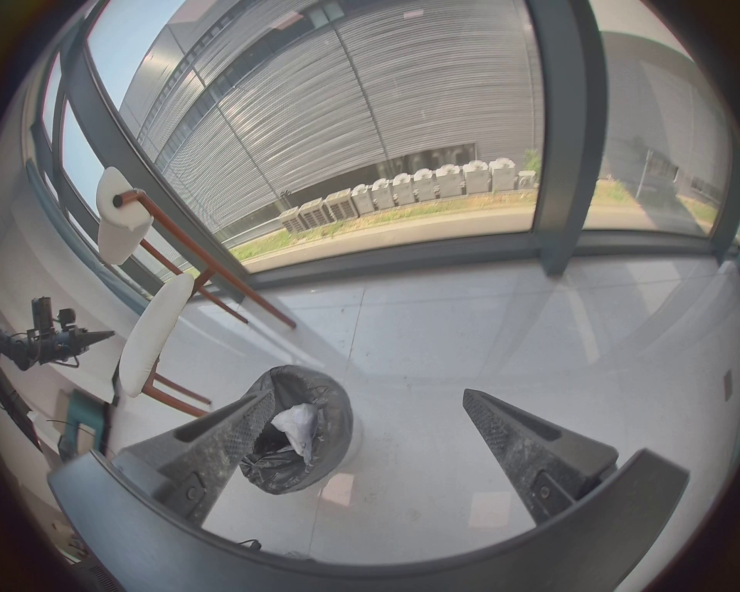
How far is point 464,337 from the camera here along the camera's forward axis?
1.726 ft

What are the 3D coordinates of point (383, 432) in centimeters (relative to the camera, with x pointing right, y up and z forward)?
(3.7, -34.7, 45.5)

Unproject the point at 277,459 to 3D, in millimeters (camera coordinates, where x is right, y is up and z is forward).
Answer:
(-174, -308, 296)

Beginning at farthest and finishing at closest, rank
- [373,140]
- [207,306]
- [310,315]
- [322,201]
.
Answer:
[207,306]
[310,315]
[322,201]
[373,140]

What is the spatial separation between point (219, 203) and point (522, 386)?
4.165ft

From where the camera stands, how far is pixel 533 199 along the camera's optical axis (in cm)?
48.4

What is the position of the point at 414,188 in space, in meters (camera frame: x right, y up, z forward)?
(0.141, 0.338, 0.571)

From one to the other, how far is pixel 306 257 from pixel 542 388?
995 mm

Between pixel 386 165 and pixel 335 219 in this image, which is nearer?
pixel 386 165

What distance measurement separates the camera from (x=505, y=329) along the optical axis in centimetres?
49.3

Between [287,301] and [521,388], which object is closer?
[521,388]

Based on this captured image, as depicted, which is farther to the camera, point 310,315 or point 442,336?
point 310,315

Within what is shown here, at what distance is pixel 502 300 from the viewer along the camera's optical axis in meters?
0.543

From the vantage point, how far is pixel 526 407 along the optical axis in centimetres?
36.2

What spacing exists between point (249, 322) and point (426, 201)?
95.8cm

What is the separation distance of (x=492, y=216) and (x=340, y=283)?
632 millimetres

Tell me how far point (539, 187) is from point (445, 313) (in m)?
0.500

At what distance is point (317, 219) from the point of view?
0.733 meters

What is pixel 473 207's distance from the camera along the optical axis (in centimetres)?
57.3

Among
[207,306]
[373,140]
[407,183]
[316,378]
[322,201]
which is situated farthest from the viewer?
[207,306]

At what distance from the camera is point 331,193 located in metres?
0.636

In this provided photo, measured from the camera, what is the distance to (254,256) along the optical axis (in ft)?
3.211

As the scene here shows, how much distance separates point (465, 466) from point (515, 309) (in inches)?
17.37
